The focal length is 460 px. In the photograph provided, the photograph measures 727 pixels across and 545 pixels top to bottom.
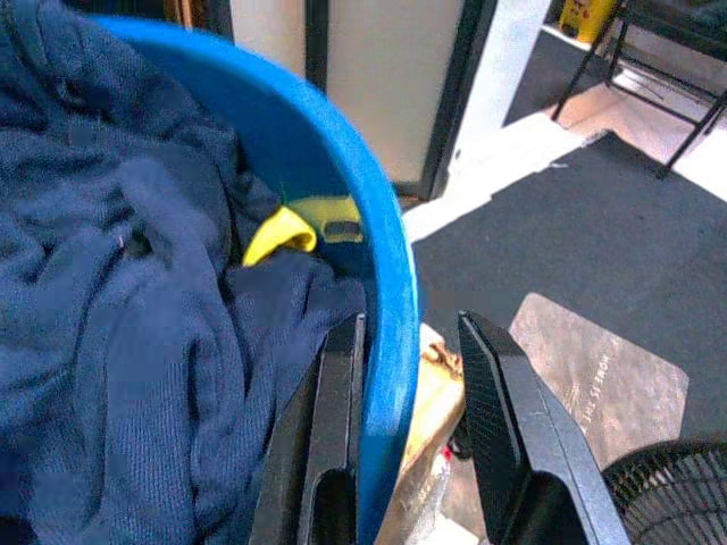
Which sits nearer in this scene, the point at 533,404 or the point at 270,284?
the point at 533,404

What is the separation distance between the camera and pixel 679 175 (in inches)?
49.54

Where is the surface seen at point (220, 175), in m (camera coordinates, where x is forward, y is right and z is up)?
(0.227, -0.069, 0.045)

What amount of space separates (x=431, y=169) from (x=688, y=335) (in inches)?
25.28

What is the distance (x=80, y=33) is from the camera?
0.20 metres

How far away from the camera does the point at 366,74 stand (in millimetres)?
836

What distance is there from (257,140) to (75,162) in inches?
3.13

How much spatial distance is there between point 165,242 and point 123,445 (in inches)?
3.01

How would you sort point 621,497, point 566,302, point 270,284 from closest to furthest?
1. point 270,284
2. point 621,497
3. point 566,302

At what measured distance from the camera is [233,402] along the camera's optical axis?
12.8 cm

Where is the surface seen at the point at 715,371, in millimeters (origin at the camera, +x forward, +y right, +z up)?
(900, 693, -208)

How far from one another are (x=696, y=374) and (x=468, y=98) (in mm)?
712

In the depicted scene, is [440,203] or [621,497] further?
[440,203]

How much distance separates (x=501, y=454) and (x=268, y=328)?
10.0 centimetres

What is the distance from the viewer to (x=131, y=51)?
20.9 cm

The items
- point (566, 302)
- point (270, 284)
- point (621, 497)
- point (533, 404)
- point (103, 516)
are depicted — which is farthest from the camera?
point (566, 302)

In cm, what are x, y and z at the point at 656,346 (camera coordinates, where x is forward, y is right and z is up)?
(92.3, 59.2, -16.3)

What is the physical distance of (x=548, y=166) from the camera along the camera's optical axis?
123.3 centimetres

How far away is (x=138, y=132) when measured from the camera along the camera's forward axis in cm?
21.6

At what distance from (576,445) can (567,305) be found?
97.9 centimetres

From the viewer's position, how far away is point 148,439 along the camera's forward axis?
0.369 ft

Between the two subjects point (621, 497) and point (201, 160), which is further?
point (621, 497)

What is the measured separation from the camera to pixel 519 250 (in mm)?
1047
